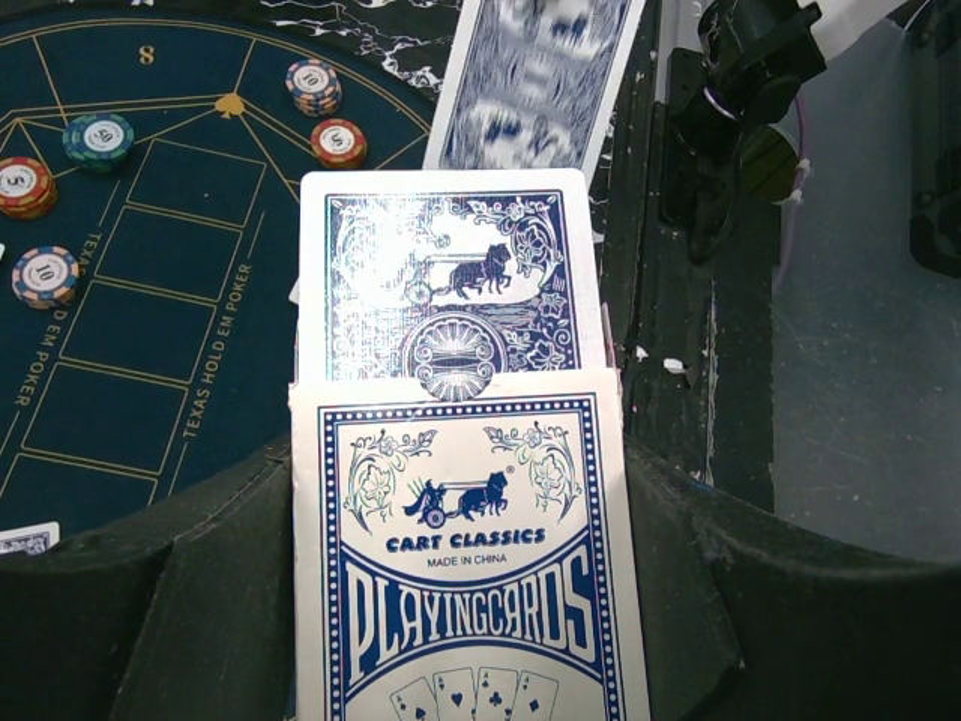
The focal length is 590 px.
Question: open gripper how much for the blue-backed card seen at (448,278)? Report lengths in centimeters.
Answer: It's about 6.2 centimeters across.

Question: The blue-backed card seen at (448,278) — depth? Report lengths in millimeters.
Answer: Its depth is about 124 millimeters.

